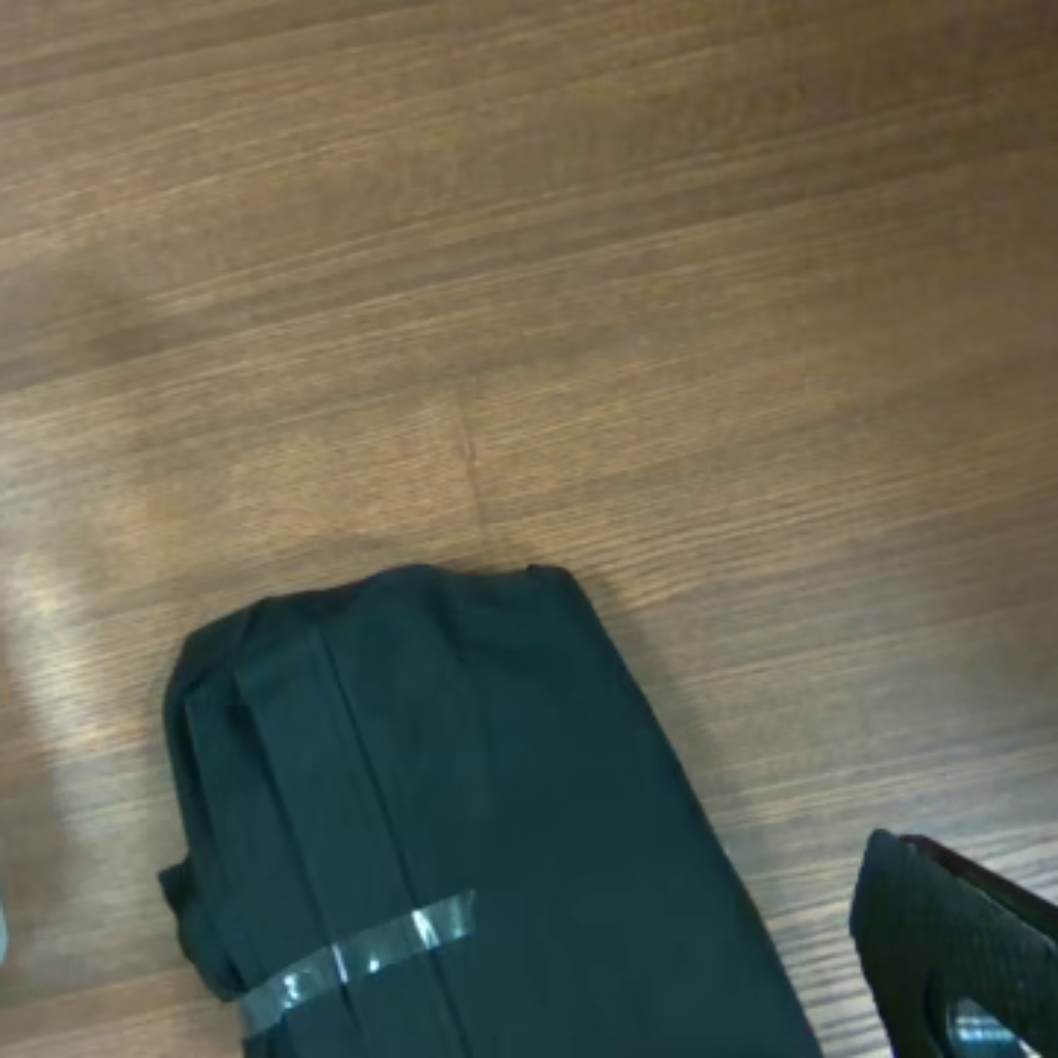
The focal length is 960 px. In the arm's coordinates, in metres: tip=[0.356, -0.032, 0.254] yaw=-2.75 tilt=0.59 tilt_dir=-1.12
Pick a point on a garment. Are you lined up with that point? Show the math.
Garment: at (418, 750)
Where the gripper would land: (446, 738)
Gap right in the image ~ -0.008 m
Gap up in the image ~ -0.004 m
Image right, in the arm's axes = (cos(yaw), sin(yaw)) = (cos(-2.75), sin(-2.75)) = (-0.924, -0.382)
Image up, in the arm's axes = (-sin(yaw), cos(yaw)) = (0.382, -0.924)
Move = gap right * image right + gap up * image up = -0.008 * (-0.924, -0.382) + (-0.004) * (0.382, -0.924) = (0.006, 0.007) m
Target = tip + move = (0.356, -0.032) + (0.006, 0.007) = (0.362, -0.025) m
Distance to move = sqrt(0.006**2 + 0.007**2) = 0.009 m
Lined up (within 0.02 m)? 0.009 < 0.02, so yes
